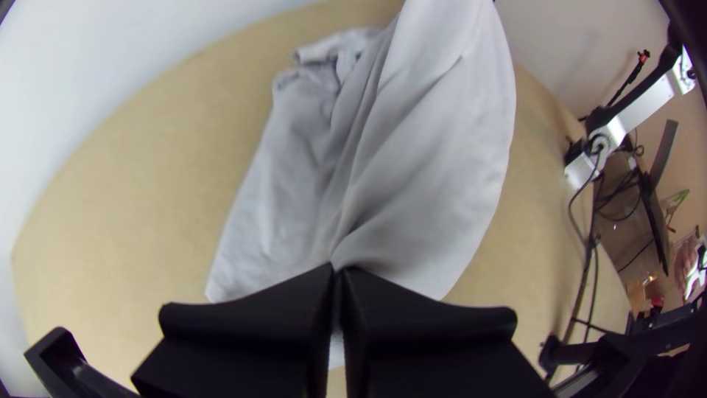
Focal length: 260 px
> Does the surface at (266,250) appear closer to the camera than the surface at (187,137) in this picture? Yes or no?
yes
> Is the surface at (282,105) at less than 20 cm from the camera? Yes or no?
no
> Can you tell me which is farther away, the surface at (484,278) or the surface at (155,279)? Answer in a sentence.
It would be the surface at (484,278).
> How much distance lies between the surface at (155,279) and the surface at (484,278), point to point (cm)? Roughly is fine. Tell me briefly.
Close to 36 cm.
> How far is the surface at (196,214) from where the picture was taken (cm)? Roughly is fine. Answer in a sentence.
The surface at (196,214) sits about 24 cm away.
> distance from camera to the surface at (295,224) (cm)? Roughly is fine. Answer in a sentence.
It's 24 cm away.
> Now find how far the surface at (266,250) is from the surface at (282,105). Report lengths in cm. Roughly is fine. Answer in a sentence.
I'd say 18 cm.
